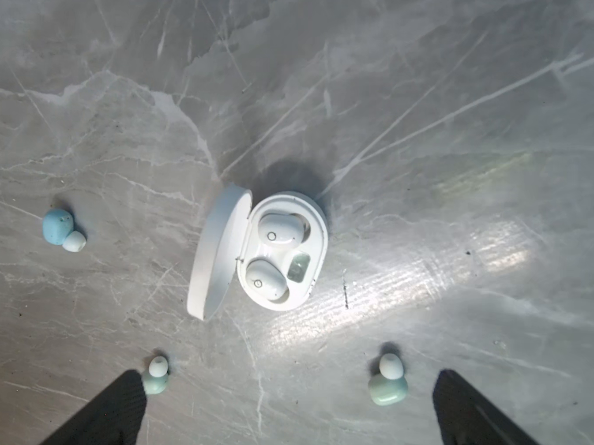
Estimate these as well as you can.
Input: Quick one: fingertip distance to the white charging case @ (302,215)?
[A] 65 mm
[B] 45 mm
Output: A
